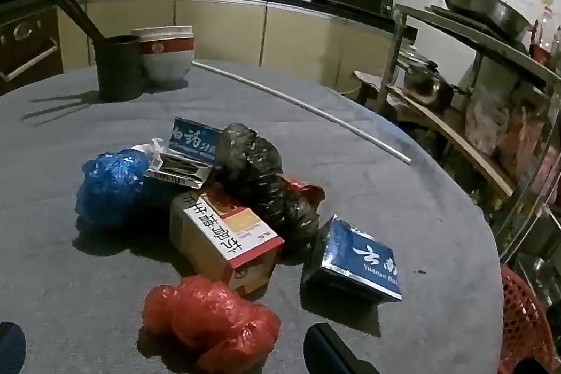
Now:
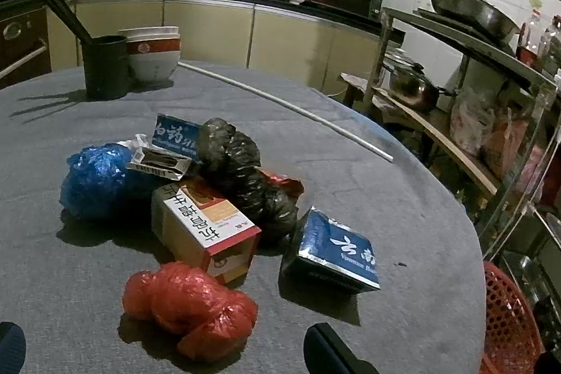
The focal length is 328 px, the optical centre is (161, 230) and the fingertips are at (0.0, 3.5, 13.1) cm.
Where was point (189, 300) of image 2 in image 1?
[211, 316]
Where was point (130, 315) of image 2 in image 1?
[148, 330]
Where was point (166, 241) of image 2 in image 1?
[184, 250]
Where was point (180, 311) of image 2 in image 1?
[201, 327]
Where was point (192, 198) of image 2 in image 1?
[212, 207]
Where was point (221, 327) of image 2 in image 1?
[244, 343]
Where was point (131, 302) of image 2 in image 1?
[150, 317]
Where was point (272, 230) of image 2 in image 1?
[293, 238]
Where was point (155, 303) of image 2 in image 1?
[176, 319]
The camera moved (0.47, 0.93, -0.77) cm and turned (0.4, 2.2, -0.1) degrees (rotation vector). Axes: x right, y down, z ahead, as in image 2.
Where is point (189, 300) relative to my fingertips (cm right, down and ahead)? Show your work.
Same point in image 1: (211, 316)
Lens distortion: too large to triangulate
Estimated depth ≈ 19.0 cm
Right of the camera ≈ 1.7 cm
Down from the camera ≈ 4.2 cm
From the fingertips = (right, down, depth) - fingertips = (1.7, 4.2, 19.0) - (0.0, 3.5, 13.1) = (1.7, 0.7, 5.9) cm
Between the fingers? no
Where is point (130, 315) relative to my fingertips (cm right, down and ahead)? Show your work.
Same point in image 1: (148, 330)
Lens distortion: small
With the camera's turn undone = (148, 330) rotated by (-0.4, -2.2, 0.1) degrees = (135, 333)
Shift in y = 333 - 315 = 18 px
Pixels from centre = 333 - 230 = 103 px
Depth = (focal length · move down - pixels from centre · move ahead) / shift = (328 · 0.93 - 103 · (-0.77)) / 18 = (305.04 - (-79.31)) / 18 = 384.35 / 18 = 21.4 cm
Right of the camera ≈ -2.1 cm
Down from the camera ≈ 5.7 cm
From the fingertips = (right, down, depth) - fingertips = (-2.1, 5.7, 21.4) - (0.0, 3.5, 13.1) = (-2.1, 2.2, 8.3) cm
Between the fingers? no
